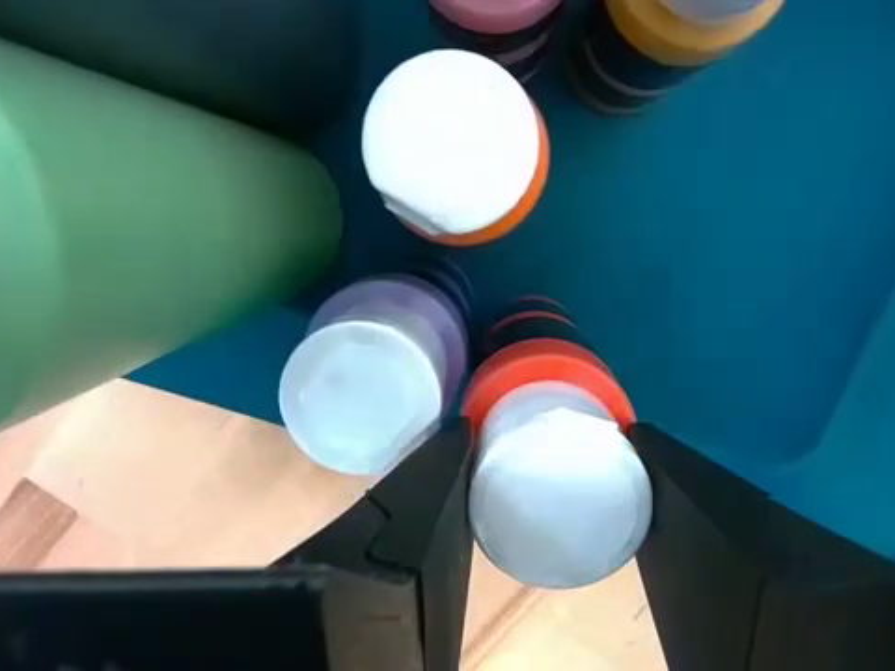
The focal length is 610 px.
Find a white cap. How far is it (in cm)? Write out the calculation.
Location: (448, 150)
Endpoints: (451, 51), (451, 233)
Span in the image = 233 - 51 = 182 px
True span: about 2.6 cm
Distance = focal length * true span / span in the image = 610 * 2.6 / 182 = 8.7 cm
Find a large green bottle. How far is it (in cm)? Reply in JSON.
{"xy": [109, 220], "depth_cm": 6.7}
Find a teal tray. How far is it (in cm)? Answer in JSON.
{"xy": [800, 239], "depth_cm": 19.6}
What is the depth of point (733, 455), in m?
0.211
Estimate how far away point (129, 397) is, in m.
0.203
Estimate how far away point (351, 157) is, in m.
0.186
